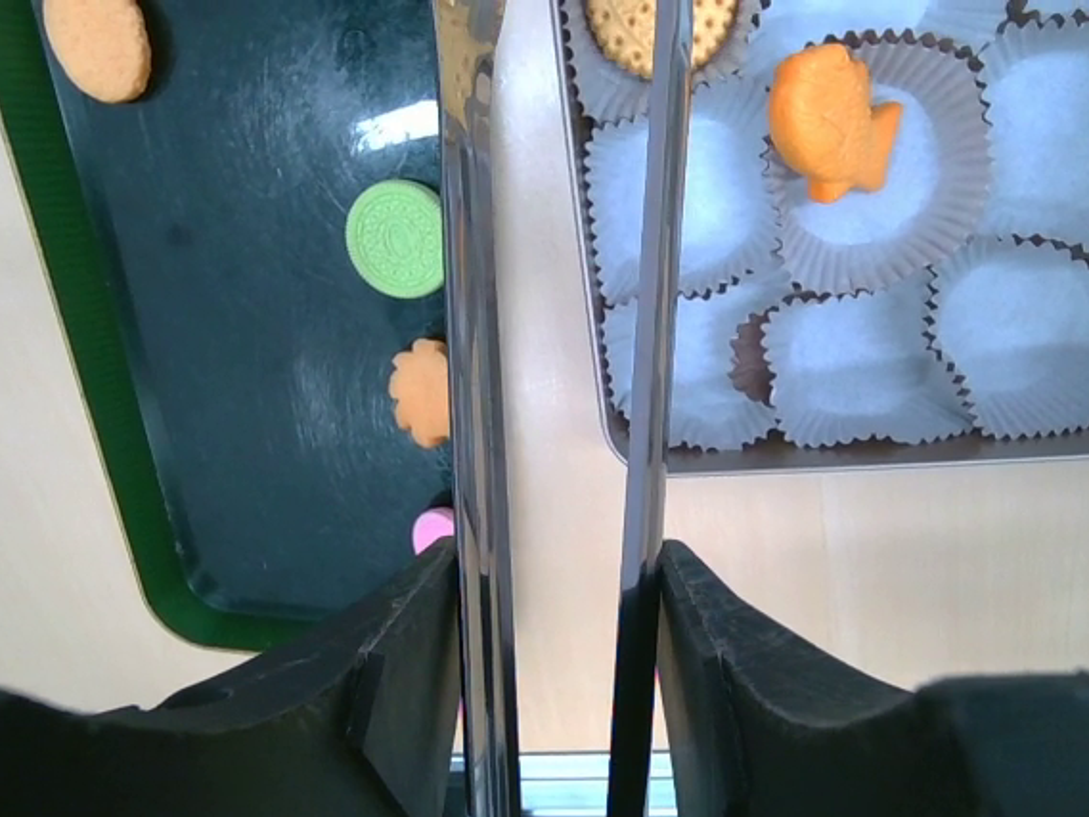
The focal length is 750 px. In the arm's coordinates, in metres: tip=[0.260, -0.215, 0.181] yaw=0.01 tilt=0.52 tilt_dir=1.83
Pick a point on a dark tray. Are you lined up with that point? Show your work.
Dark tray: pixel (242, 421)
Spot straight below the gripper: (628, 377)
Error right in the picture ≈ -0.179 m
Error up in the picture ≈ -0.034 m
Picture right, in the arm's axes = (cos(yaw), sin(yaw)) = (cos(0.01), sin(0.01)) = (1.000, 0.010)
Picture up, in the arm's axes = (-sin(yaw), cos(yaw)) = (-0.010, 1.000)
Move = error right × picture right + error up × picture up = -0.179 × (1.000, 0.010) + (-0.034) × (-0.010, 1.000) = (-0.179, -0.036) m
Target = tip + move = (0.260, -0.215) + (-0.179, -0.036) = (0.081, -0.251) m
Distance to move = √((-0.179)² + (-0.036)²) = 0.183 m
Lined up (within 0.02 m)? 0.183 ≥ 0.02, so no
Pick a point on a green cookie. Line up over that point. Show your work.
Green cookie: pixel (397, 238)
Spot straight below the gripper: (628, 377)
Error right in the picture ≈ -0.090 m
Error up in the picture ≈ 0.047 m
Picture right, in the arm's axes = (cos(yaw), sin(yaw)) = (cos(0.01), sin(0.01)) = (1.000, 0.010)
Picture up, in the arm's axes = (-sin(yaw), cos(yaw)) = (-0.010, 1.000)
Move = error right × picture right + error up × picture up = -0.090 × (1.000, 0.010) + 0.047 × (-0.010, 1.000) = (-0.090, 0.046) m
Target = tip + move = (0.260, -0.215) + (-0.090, 0.046) = (0.170, -0.169) m
Distance to move = √((-0.090)² + 0.046²) = 0.101 m
Already lined up (within 0.02 m)? 0.101 ≥ 0.02, so no
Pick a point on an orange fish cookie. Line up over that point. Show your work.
Orange fish cookie: pixel (835, 119)
Spot straight below the gripper: (628, 377)
Error right in the picture ≈ 0.062 m
Error up in the picture ≈ 0.084 m
Picture right, in the arm's axes = (cos(yaw), sin(yaw)) = (cos(0.01), sin(0.01)) = (1.000, 0.010)
Picture up, in the arm's axes = (-sin(yaw), cos(yaw)) = (-0.010, 1.000)
Move = error right × picture right + error up × picture up = 0.062 × (1.000, 0.010) + 0.084 × (-0.010, 1.000) = (0.061, 0.085) m
Target = tip + move = (0.260, -0.215) + (0.061, 0.085) = (0.321, -0.130) m
Distance to move = √(0.061² + 0.085²) = 0.105 m
Already lined up (within 0.02 m)? 0.105 ≥ 0.02, so no
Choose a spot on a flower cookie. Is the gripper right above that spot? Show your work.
Flower cookie: pixel (422, 391)
Spot straight below the gripper: (628, 377)
Error right in the picture ≈ -0.083 m
Error up in the picture ≈ -0.011 m
Picture right, in the arm's axes = (cos(yaw), sin(yaw)) = (cos(0.01), sin(0.01)) = (1.000, 0.010)
Picture up, in the arm's axes = (-sin(yaw), cos(yaw)) = (-0.010, 1.000)
Move = error right × picture right + error up × picture up = -0.083 × (1.000, 0.010) + (-0.011) × (-0.010, 1.000) = (-0.083, -0.012) m
Target = tip + move = (0.260, -0.215) + (-0.083, -0.012) = (0.177, -0.227) m
Distance to move = √((-0.083)² + (-0.012)²) = 0.084 m
Lined up (within 0.02 m)? 0.084 ≥ 0.02, so no
